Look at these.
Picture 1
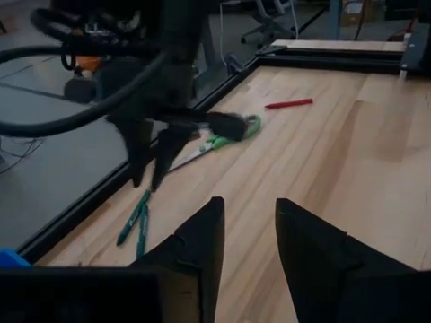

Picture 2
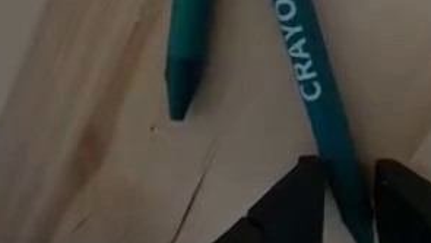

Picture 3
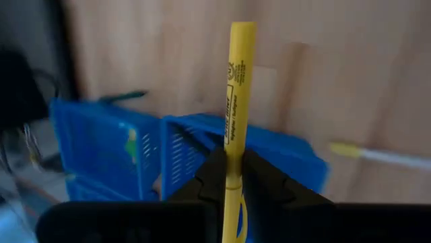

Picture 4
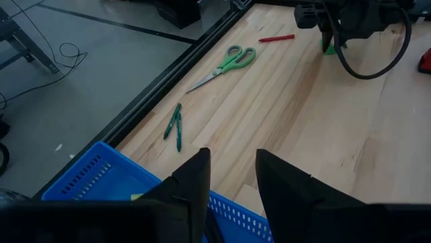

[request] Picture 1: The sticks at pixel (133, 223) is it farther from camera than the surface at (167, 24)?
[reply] yes
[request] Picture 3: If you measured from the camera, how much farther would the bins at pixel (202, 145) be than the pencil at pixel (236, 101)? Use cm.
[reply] approximately 16.7 cm
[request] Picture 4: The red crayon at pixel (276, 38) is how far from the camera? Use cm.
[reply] approximately 54.0 cm
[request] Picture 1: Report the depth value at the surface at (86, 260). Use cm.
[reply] approximately 33.9 cm
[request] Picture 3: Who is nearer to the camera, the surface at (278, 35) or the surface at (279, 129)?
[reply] the surface at (278, 35)
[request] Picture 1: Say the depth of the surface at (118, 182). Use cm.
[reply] approximately 43.1 cm
